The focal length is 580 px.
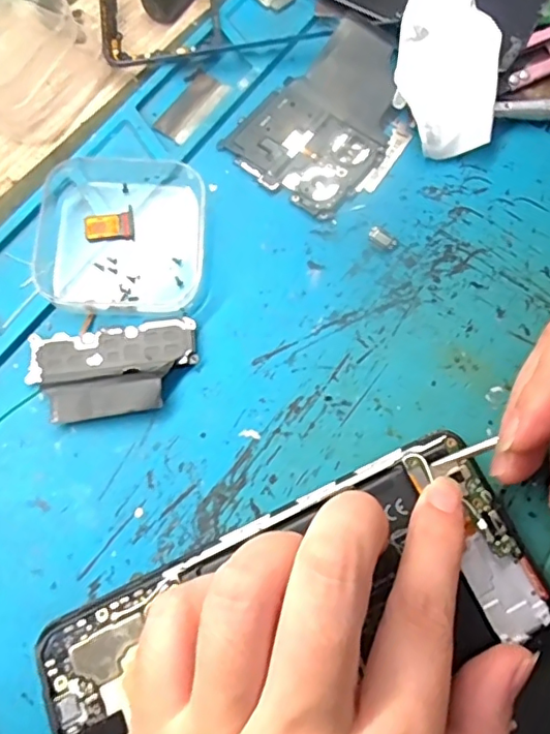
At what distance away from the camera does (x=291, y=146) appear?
0.246 meters

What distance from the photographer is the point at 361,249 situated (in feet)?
0.767

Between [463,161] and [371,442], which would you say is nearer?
[371,442]

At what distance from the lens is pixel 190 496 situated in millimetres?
208

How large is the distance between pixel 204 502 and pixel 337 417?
5.6cm

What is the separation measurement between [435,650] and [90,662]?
4.19 inches

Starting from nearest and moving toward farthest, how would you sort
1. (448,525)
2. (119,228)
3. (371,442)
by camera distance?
(448,525) < (371,442) < (119,228)

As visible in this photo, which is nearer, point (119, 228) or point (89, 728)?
point (89, 728)

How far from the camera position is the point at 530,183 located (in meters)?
0.237

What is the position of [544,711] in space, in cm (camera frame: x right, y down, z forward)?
(8.5, 10.8, 18.4)

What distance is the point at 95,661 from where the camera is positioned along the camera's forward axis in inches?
7.39

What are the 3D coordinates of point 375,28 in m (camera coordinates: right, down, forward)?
(0.045, -0.153, 0.250)

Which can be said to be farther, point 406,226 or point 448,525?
point 406,226

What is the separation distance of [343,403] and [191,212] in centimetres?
10.0

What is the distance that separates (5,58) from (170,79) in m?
0.083

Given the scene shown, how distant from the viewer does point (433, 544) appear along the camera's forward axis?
0.174m

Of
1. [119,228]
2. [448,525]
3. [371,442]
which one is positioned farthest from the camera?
[119,228]

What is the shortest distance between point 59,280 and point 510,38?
22.2cm

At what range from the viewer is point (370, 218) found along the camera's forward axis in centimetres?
23.8

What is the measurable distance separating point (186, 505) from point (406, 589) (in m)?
0.082

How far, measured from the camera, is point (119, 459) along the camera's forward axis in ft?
0.696

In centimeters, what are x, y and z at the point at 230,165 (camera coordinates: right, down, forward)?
(-1.9, -8.8, 24.7)

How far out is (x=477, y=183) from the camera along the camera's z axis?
9.40 inches
